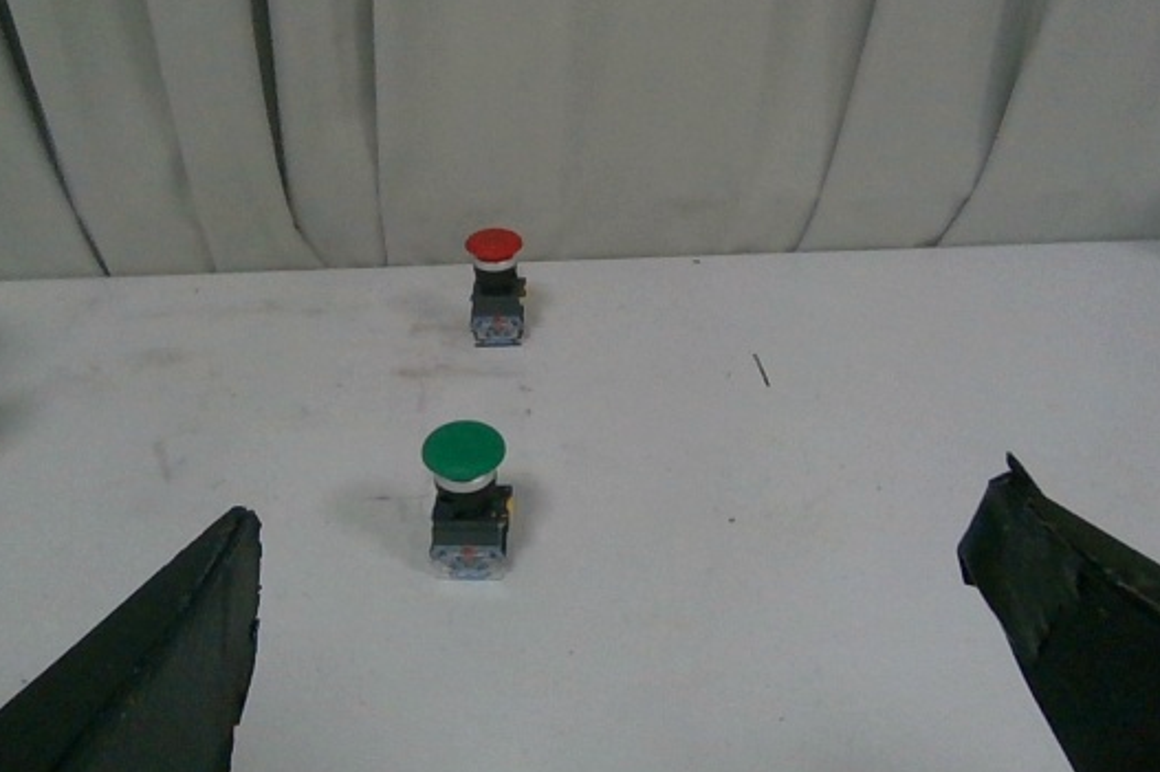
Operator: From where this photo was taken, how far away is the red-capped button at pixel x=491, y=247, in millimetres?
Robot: I'd estimate 578 mm.
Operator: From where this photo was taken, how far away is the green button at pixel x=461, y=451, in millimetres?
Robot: I'd estimate 400 mm.
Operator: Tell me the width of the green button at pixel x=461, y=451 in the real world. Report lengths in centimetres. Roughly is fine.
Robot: Something like 4 cm.
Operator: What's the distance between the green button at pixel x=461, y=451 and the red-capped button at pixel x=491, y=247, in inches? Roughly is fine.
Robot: Just about 8 in.
